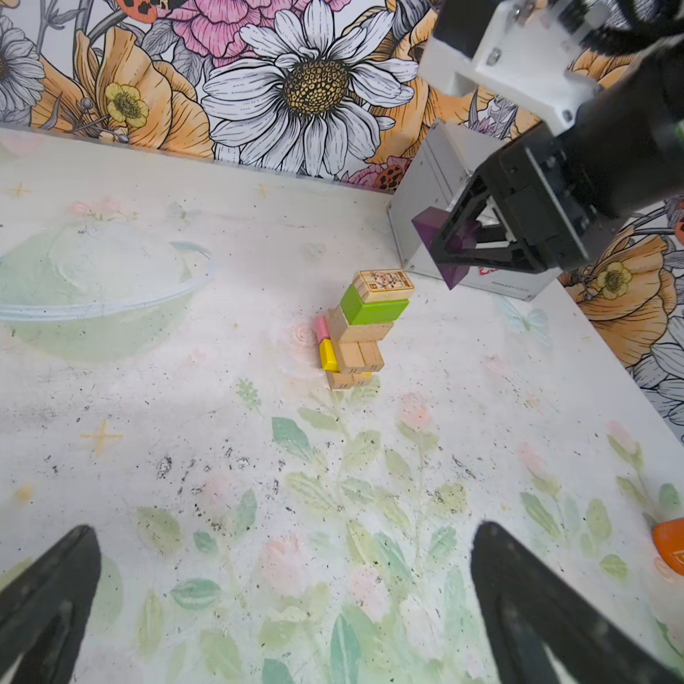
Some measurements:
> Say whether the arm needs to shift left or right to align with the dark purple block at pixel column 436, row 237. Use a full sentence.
Relative to the end effector, the dark purple block at pixel column 436, row 237 falls on the right.
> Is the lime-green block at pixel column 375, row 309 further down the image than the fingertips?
No.
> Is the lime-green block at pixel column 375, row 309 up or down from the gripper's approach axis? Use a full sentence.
In gripper coordinates, the vertical direction toward the lime-green block at pixel column 375, row 309 is down.
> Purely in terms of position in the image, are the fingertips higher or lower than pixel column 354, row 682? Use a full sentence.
The fingertips are higher in the image.
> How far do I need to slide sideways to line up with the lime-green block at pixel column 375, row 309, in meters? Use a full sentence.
The sideways correction needed to align the end effector with the lime-green block at pixel column 375, row 309 is 0.091 m to the right.
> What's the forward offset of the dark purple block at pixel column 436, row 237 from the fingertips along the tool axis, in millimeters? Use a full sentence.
The approach-axis offset between the TCP and the dark purple block at pixel column 436, row 237 is 208 mm.
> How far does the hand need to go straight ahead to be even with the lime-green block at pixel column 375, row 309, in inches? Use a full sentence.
The approach-axis offset between the TCP and the lime-green block at pixel column 375, row 309 is 11.5 in.
